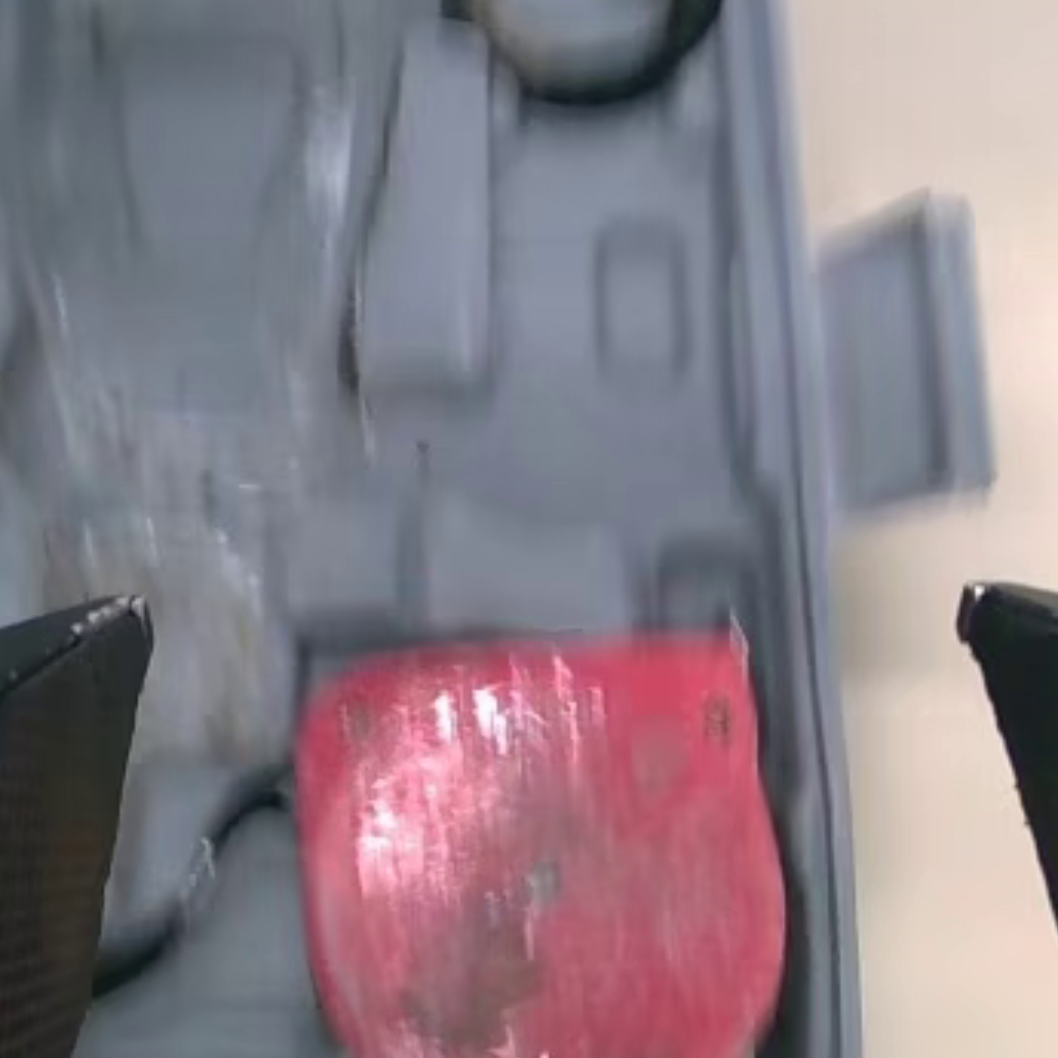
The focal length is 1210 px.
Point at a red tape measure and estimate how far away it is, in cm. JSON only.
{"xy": [544, 869], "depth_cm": 14.7}
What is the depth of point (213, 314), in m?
0.177
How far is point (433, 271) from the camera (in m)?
0.179
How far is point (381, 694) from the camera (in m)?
0.152
